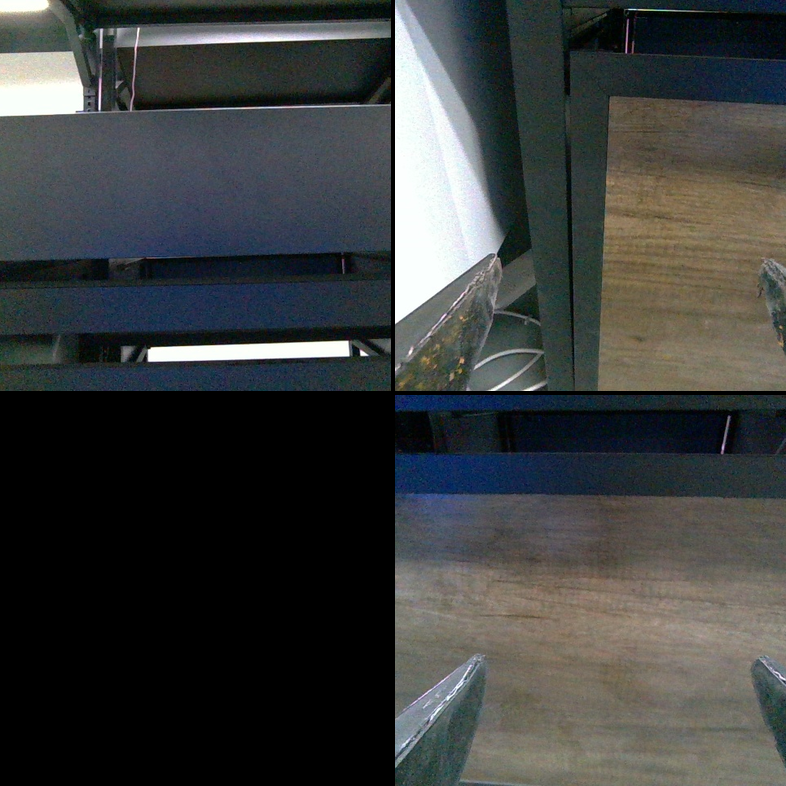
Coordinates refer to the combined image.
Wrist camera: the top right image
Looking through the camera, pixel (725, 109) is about 0.226 meters away.
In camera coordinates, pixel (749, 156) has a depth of 0.245 meters.
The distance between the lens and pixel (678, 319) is 0.352 meters.
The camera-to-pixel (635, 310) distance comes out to 0.352 meters.
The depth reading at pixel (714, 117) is 0.231 meters.
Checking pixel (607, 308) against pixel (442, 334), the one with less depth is pixel (442, 334).
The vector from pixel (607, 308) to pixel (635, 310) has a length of 0.031 meters.
